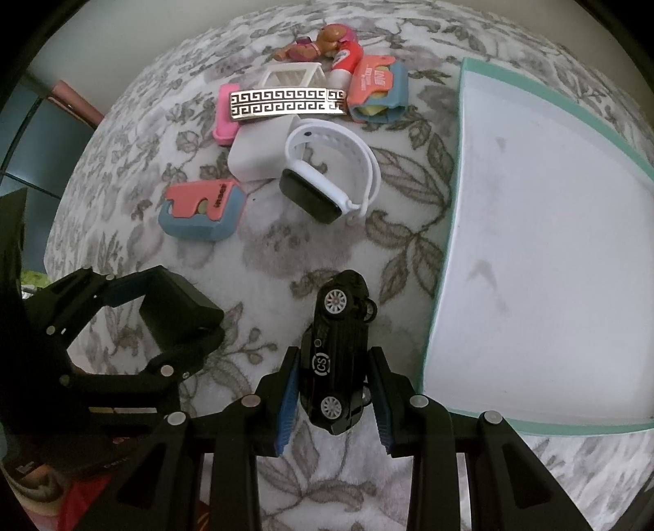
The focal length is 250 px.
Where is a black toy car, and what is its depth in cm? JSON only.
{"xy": [334, 395], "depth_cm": 9.7}
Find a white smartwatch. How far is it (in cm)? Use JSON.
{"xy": [303, 183], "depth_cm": 11.2}
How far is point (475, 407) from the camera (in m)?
0.11
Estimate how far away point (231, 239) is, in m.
0.16
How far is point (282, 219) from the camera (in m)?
0.15
